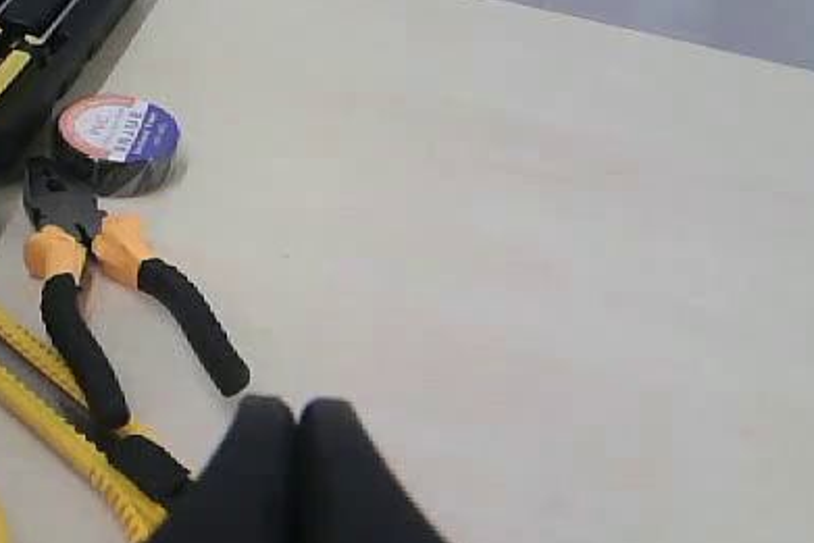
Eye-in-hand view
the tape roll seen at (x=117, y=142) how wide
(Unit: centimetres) 5.1 centimetres
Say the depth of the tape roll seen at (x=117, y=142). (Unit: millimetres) 427 millimetres
